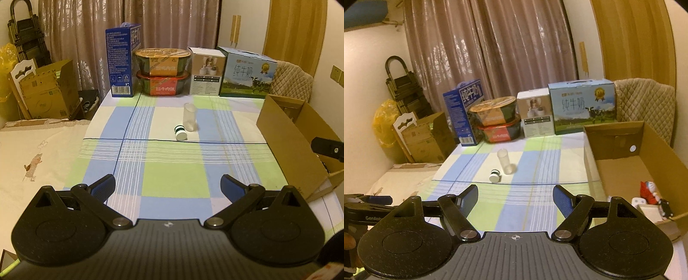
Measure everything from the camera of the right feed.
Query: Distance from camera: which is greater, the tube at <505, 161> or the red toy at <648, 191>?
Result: The tube is further away.
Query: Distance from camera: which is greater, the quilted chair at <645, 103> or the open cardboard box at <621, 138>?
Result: The quilted chair is further away.
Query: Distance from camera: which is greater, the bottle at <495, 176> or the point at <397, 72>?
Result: The point at <397, 72> is further away.
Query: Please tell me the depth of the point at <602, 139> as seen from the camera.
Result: I'd estimate 43.7 cm.
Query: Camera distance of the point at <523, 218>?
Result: I'd estimate 37.4 cm.
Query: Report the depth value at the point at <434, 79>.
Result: I'd estimate 166.9 cm.
